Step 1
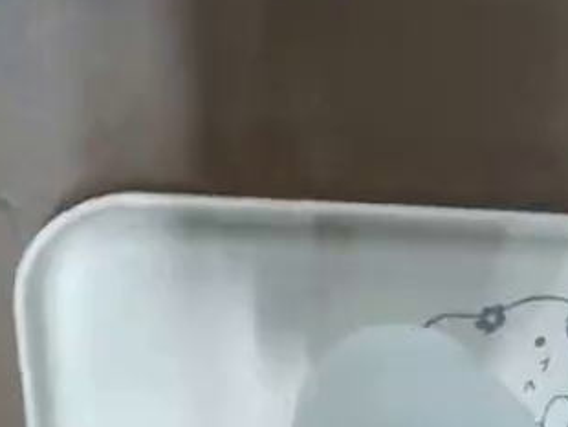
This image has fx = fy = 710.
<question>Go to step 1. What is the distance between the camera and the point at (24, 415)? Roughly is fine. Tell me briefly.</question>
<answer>Approximately 9 in.</answer>
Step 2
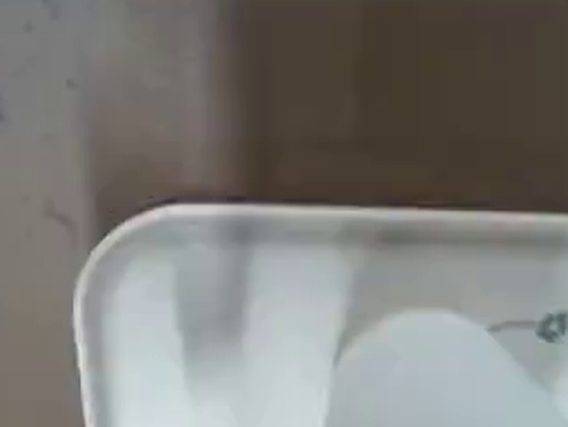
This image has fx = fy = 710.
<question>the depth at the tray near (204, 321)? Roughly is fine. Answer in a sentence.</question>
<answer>I'd estimate 8 in.</answer>
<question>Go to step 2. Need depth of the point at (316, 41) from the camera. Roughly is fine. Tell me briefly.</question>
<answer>Roughly 8 in.</answer>
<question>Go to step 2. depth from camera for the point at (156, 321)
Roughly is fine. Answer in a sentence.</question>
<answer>Its depth is about 8 in.</answer>
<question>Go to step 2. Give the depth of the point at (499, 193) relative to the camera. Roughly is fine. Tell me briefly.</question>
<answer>Depth: 8 in.</answer>
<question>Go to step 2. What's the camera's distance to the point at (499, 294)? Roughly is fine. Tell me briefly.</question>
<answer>Maybe 8 in.</answer>
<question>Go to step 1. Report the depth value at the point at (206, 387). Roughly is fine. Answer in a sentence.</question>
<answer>The camera is 9 in from the point at (206, 387).</answer>
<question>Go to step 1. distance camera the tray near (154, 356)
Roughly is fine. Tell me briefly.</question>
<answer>Somewhere near 9 in.</answer>
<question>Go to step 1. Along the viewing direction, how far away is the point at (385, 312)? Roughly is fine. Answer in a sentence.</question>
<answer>It's roughly 9 in from the lens.</answer>
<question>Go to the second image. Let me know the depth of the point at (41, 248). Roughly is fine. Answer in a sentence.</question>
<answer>I'd estimate 8 in.</answer>
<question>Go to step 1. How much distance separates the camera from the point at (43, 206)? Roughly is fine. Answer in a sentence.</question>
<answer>The point at (43, 206) sits about 8 in away.</answer>
